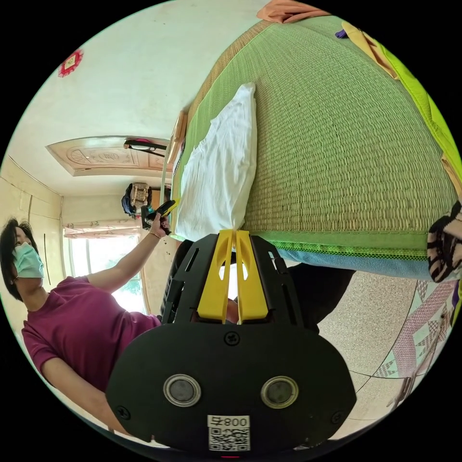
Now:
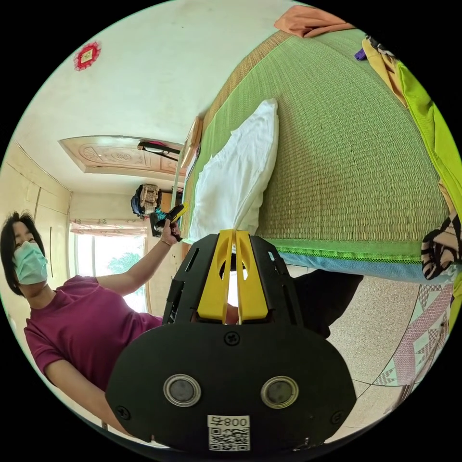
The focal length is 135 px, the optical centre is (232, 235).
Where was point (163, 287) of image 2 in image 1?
[159, 285]
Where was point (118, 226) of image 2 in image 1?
[111, 227]
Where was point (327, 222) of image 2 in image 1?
[307, 210]
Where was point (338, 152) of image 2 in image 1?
[317, 128]
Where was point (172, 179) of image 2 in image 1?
[160, 176]
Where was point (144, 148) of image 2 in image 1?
[130, 147]
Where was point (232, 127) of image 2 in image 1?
[212, 117]
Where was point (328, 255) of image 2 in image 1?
[310, 249]
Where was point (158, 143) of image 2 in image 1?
[143, 140]
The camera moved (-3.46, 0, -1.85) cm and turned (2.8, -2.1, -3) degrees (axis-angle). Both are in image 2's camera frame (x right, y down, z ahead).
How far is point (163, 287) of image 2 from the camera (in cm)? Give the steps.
Match in image 1: (159, 285)
Lens distortion: too large to triangulate
Estimated depth ≈ 282.4 cm
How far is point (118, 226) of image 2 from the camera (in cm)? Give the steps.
Match in image 1: (111, 227)
Lens distortion: too large to triangulate
Estimated depth ≈ 228.4 cm
